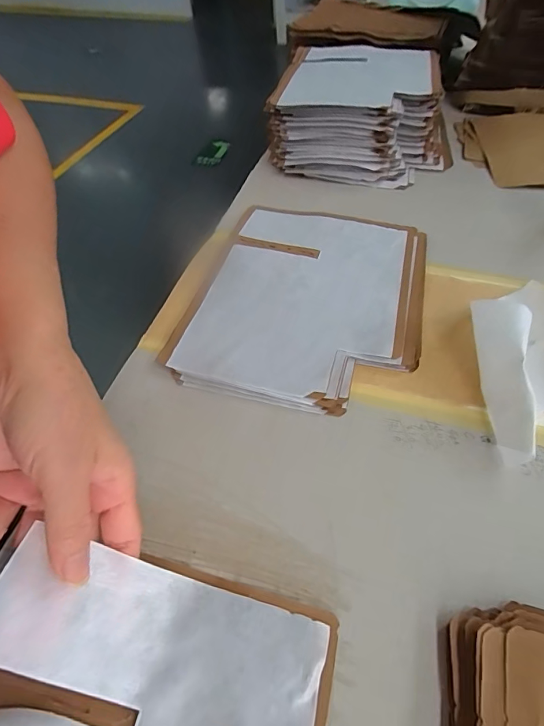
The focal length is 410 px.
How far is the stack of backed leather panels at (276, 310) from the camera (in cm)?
39.5
